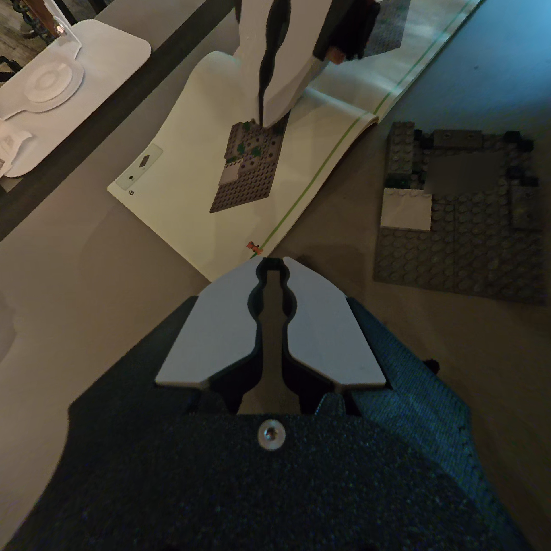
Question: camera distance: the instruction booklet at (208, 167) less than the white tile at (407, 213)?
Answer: no

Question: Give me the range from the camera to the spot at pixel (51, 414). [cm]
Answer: Maybe 17.1cm.

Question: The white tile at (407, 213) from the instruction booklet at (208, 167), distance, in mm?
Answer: Around 171mm, point to point.

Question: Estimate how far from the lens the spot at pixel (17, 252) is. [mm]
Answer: Approximately 222mm.

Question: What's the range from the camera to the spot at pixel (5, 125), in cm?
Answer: I'd say 27.6cm.

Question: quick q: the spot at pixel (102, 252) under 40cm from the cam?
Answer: yes

